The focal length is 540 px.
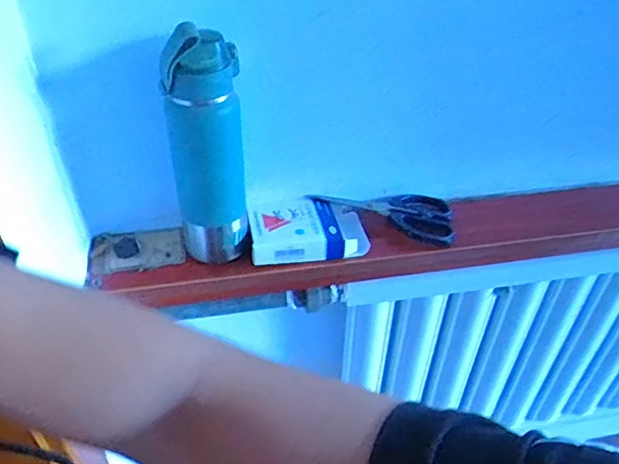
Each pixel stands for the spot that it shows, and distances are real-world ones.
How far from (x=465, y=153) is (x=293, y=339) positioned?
0.397m

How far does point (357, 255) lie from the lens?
2.236 ft

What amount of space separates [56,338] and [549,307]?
888 millimetres

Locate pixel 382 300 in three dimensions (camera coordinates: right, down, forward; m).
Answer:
(0.109, 0.102, 0.807)

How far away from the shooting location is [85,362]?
0.775 ft

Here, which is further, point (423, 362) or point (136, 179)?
point (423, 362)

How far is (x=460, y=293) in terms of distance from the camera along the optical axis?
0.848 metres

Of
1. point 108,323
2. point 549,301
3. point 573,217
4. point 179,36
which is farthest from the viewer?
point 549,301

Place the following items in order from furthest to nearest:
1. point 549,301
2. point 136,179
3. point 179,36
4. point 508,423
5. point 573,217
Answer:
point 508,423
point 549,301
point 573,217
point 136,179
point 179,36

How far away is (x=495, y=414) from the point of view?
1.170m

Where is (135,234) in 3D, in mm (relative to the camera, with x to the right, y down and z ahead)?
(-221, 3, 685)

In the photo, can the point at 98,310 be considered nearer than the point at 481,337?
Yes

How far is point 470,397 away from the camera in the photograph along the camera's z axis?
1.112 metres

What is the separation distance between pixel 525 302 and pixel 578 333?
0.200 m

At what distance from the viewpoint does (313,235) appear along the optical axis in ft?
2.183

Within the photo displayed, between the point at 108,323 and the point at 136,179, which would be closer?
the point at 108,323

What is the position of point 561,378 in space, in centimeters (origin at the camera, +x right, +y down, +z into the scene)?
(52.6, 30.6, 112.8)

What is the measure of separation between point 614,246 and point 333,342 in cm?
44.9

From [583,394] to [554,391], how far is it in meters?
0.087

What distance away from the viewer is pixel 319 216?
69.7cm

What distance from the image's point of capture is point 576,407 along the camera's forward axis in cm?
122.3

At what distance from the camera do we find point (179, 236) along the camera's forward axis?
2.244 feet

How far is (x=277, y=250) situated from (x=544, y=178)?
47.2 cm
